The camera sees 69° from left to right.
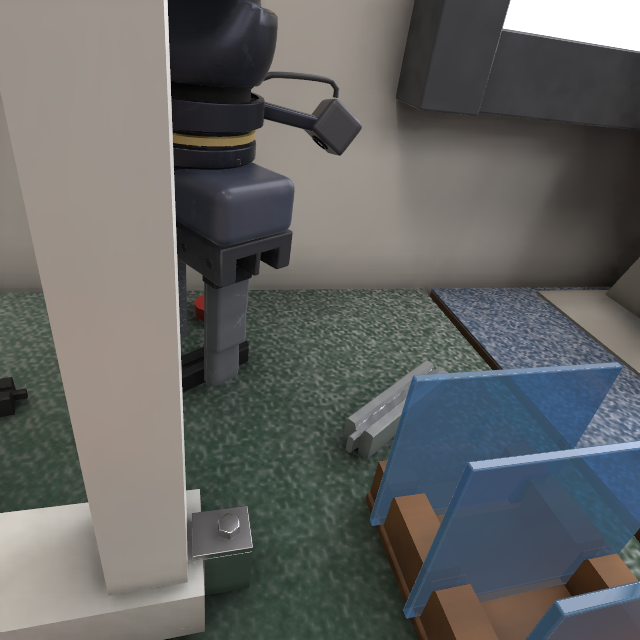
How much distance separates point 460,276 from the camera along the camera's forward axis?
1.651 feet

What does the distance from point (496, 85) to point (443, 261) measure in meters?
0.18

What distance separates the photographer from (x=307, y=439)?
0.939ft

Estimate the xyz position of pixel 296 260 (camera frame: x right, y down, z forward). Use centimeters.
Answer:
(-2.2, -5.6, 44.4)

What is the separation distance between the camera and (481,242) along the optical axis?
0.48m

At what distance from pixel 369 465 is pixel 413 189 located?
0.874ft

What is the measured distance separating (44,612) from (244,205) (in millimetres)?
173

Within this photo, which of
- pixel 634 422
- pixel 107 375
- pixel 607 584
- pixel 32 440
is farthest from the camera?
pixel 634 422

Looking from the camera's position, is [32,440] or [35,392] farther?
[35,392]

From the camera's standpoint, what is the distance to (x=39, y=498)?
0.758ft

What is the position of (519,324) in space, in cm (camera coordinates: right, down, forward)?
(18.9, 0.4, 44.2)

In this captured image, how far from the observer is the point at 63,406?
11.15 inches

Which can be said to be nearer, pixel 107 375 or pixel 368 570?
pixel 107 375

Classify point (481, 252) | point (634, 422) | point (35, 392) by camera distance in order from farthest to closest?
point (481, 252) → point (634, 422) → point (35, 392)

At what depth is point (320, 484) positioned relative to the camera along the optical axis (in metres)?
0.26

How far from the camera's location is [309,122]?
0.855 ft

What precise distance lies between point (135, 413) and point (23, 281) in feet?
1.10

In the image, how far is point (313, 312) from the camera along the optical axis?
0.41 meters

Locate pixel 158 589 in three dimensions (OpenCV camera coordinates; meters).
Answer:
(-0.061, 0.101, 0.176)

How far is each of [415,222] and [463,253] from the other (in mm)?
71

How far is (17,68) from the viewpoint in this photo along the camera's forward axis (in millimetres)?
81

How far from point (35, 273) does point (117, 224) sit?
35.1 cm
